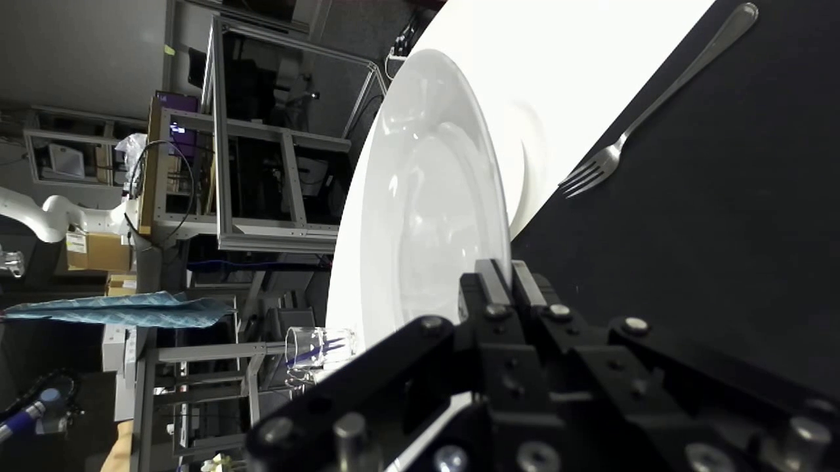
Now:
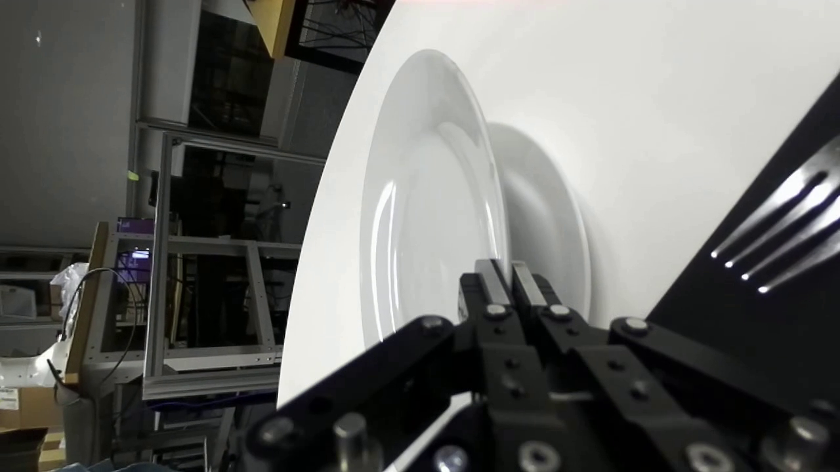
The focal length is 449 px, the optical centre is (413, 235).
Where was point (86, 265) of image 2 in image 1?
[145, 136]
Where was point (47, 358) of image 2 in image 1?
[123, 212]
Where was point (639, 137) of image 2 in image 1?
[555, 130]
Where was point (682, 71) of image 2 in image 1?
[574, 105]
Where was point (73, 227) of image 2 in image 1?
[114, 96]
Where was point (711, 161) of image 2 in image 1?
[574, 147]
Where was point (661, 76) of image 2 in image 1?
[567, 105]
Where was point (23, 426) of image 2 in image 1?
[90, 267]
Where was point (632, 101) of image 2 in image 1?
[555, 113]
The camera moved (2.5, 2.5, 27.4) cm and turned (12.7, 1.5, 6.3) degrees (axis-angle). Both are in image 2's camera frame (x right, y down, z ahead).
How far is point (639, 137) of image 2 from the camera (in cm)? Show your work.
Match in image 1: (555, 130)
Lens distortion: small
With the camera's turn undone = (555, 130) rotated by (-12.7, -1.5, -6.3) degrees = (532, 218)
Shift in x = 532 - 639 = -107 px
Pixels from centre = 532 - 413 = 119 px
Depth = (focal length × move right - pixels from centre × move ahead) / shift = (449 × 2.5 - 119 × 27.4) / (-107) = (1122.5 - 3260.6) / (-107) = -2138.1 / (-107) = 20.0 cm
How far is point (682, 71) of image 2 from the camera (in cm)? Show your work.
Match in image 1: (574, 105)
Lens distortion: small
With the camera's turn undone = (574, 105) rotated by (-12.7, -1.5, -6.3) degrees = (545, 193)
Shift in x = 545 - 682 = -137 px
Pixels from centre = 545 - 413 = 132 px
Depth = (focal length × move right - pixels from centre × move ahead) / shift = (449 × 2.5 - 132 × 27.4) / (-137) = (1122.5 - 3616.8) / (-137) = -2494.3 / (-137) = 18.2 cm
